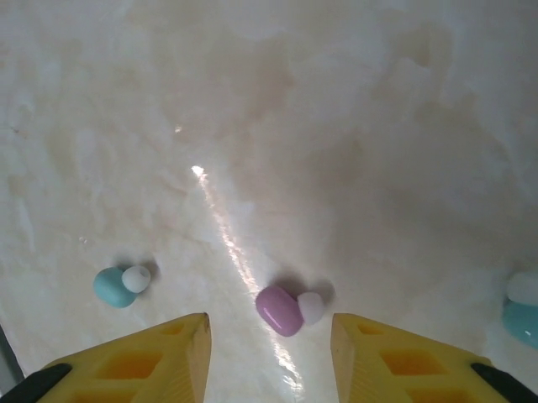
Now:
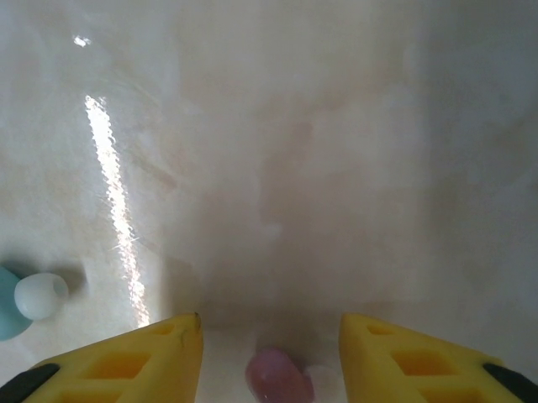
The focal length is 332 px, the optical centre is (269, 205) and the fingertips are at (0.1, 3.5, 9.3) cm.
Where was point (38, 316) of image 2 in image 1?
[136, 290]
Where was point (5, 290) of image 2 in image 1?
[117, 278]
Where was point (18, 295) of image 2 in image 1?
[124, 280]
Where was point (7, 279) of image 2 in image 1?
[117, 272]
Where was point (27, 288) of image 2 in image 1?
[127, 275]
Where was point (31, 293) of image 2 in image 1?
[130, 277]
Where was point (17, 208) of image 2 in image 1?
[116, 231]
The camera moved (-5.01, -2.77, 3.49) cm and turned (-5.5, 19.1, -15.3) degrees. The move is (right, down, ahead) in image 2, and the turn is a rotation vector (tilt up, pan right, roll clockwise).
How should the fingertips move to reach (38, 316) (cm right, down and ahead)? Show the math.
In image 1: (136, 290)
Lens distortion: small
Corrected for the turn = (136, 290) rotated by (5.5, -19.1, 15.3) degrees = (-33, 210)
Disparity in y = 210 - 316 = -106 px
Pixels from centre = 210 - 205 = 5 px
Depth = (focal length × move down - pixels from centre × move ahead) / disparity = (332 × (-2.77) - 5 × 3.49) / (-106) = (-919.64 - 17.45) / (-106) = -937.09 / (-106) = 8.8 cm
Right of the camera = (x - centre x) × depth / focal length = (38 - 269) × 8.8 / 332 = -6.1 cm
Down from the camera = (y - centre y) × depth / focal length = (316 - 205) × 8.8 / 332 = 2.9 cm
Offset = (right, down, depth) - fingertips = (-6.1, 2.9, 8.8) - (0.1, 3.5, 9.3) = (-6.2, -0.6, -0.5) cm
If I closed now, would that point be between the fingertips? no
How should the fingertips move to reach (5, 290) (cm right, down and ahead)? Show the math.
In image 1: (117, 278)
Lens distortion: small
Corrected for the turn = (117, 278) rotated by (5.5, -19.1, 15.3) degrees = (-59, 190)
Disparity in y = 190 - 290 = -100 px
Pixels from centre = 190 - 205 = -15 px
Depth = (focal length × move down - pixels from centre × move ahead) / disparity = (332 × (-2.77) - (-15) × 3.49) / (-100) = (-919.64 - (-52.35)) / (-100) = -867.29 / (-100) = 8.7 cm
Right of the camera = (x - centre x) × depth / focal length = (5 - 269) × 8.7 / 332 = -6.9 cm
Down from the camera = (y - centre y) × depth / focal length = (290 - 205) × 8.7 / 332 = 2.2 cm
Offset = (right, down, depth) - fingertips = (-6.9, 2.2, 8.7) - (0.1, 3.5, 9.3) = (-7.0, -1.3, -0.6) cm
If I closed now, would that point be between the fingertips? no
